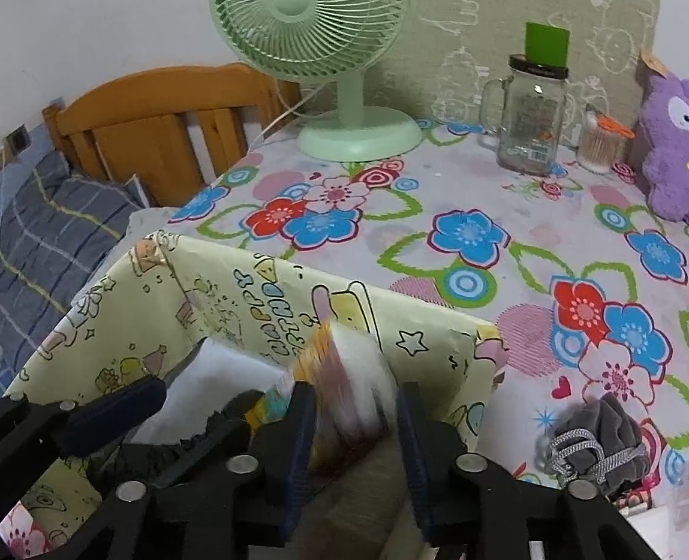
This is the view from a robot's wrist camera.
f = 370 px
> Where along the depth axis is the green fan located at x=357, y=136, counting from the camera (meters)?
0.449 m
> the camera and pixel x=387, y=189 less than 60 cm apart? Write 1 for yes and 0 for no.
1
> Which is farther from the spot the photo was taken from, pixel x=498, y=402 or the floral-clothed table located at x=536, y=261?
the floral-clothed table located at x=536, y=261
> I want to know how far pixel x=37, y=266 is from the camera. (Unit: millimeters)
669 mm
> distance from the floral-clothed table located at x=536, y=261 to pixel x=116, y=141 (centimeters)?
100.5 cm
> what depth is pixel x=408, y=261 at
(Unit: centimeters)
30.3 cm
